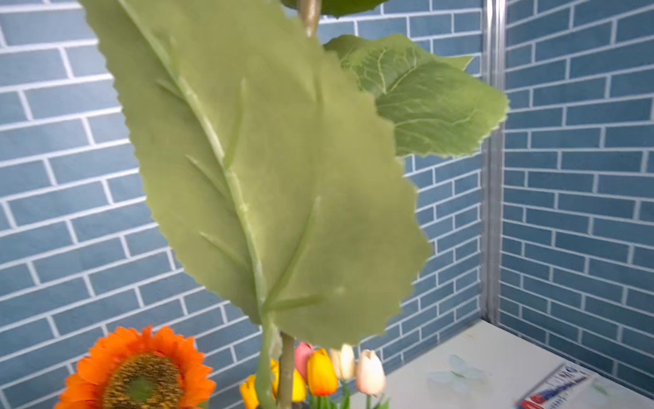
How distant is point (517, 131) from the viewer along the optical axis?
0.798 metres

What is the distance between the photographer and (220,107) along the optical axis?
0.063 metres

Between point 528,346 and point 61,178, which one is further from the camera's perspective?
point 528,346

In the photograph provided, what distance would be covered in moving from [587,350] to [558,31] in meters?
0.627

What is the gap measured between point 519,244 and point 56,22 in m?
0.989

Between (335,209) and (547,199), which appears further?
(547,199)

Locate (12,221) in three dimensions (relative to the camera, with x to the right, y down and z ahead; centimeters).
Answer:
(-43.0, 2.1, 37.9)

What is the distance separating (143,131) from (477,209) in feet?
3.010

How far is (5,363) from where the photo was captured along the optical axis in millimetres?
392

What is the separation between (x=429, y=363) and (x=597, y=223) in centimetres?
43.2

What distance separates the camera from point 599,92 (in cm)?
67.2

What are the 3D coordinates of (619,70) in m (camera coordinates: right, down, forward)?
(0.491, -0.211, 0.645)

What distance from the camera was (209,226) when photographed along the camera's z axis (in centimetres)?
7.1

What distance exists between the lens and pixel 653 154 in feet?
2.077

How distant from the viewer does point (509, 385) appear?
2.314 feet

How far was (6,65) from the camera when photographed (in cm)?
35.9

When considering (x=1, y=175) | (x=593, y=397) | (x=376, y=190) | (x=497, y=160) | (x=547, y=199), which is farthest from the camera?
(x=497, y=160)

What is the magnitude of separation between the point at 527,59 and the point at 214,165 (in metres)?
0.848

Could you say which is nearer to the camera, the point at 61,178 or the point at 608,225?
the point at 61,178

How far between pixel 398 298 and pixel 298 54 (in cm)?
5.2

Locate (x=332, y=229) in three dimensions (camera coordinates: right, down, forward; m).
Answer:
(0.001, 0.005, 0.070)

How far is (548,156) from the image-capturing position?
2.494 ft

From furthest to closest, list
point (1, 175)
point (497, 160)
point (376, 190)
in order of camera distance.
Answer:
point (497, 160), point (1, 175), point (376, 190)
